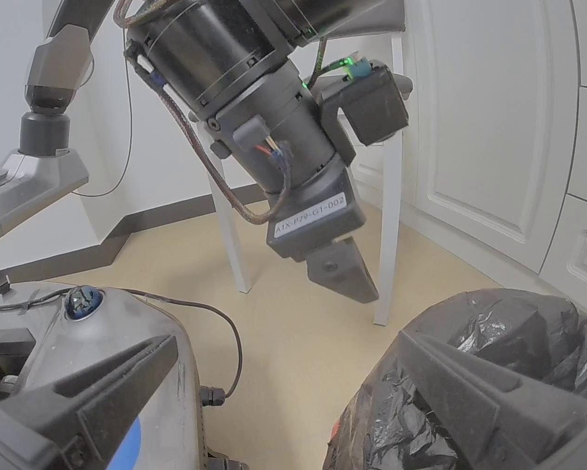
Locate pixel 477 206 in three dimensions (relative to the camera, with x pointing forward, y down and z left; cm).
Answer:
(49.1, -5.9, -43.6)

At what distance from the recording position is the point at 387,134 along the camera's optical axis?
0.400ft

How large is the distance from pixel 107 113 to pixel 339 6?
3.873 ft

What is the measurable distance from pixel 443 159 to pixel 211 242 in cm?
80.2

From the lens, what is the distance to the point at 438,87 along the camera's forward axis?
47.8 centimetres

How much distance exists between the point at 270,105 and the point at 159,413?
0.209m

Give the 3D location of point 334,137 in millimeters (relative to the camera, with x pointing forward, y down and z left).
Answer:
(124, -52, -22)

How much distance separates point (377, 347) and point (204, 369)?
12.90 inches

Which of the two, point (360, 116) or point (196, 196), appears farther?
point (196, 196)

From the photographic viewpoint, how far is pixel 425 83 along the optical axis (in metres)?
0.508

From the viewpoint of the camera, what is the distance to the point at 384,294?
1.409 ft

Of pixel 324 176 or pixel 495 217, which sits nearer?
pixel 324 176

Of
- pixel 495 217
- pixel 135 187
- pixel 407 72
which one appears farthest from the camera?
pixel 135 187

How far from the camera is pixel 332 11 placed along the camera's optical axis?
0.081 m

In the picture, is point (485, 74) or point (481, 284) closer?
point (485, 74)

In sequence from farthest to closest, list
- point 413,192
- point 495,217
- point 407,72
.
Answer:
point 413,192
point 407,72
point 495,217

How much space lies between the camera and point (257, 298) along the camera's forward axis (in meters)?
0.585

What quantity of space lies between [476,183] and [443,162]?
0.106m

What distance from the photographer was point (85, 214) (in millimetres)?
725

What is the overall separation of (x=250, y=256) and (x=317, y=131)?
0.662 m

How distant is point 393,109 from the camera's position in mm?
111

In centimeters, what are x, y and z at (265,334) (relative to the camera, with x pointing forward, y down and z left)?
(48.6, 20.8, 5.6)

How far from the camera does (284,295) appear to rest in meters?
0.586
